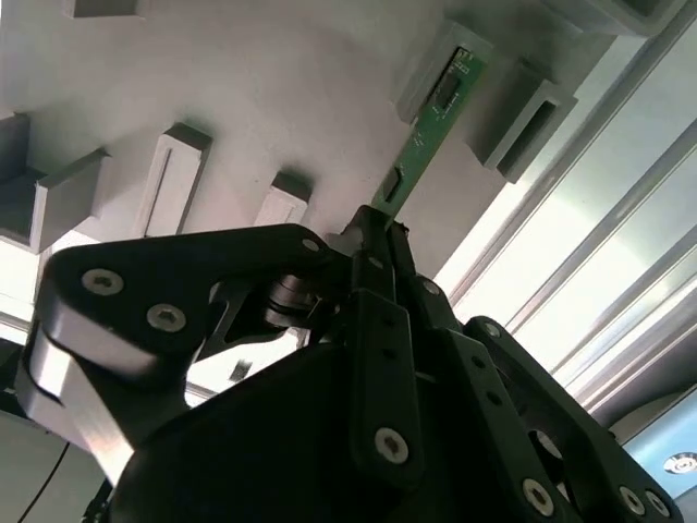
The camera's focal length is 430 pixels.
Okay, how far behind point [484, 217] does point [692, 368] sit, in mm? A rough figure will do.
43 millimetres.
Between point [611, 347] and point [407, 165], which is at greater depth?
Point [611, 347].
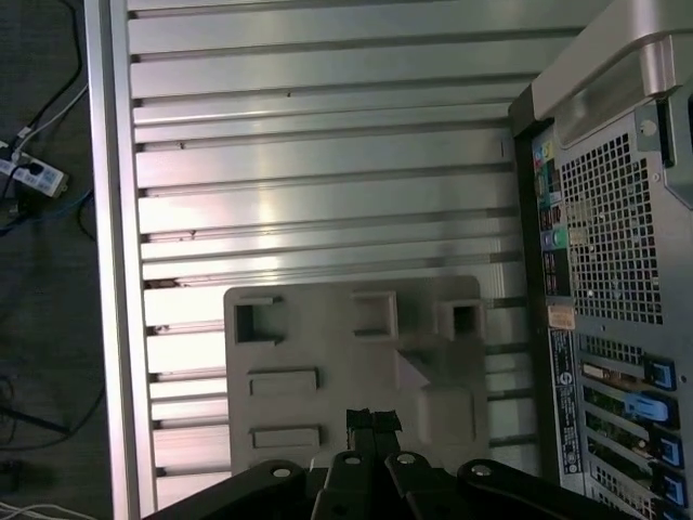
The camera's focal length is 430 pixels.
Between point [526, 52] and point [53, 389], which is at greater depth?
Point [53, 389].
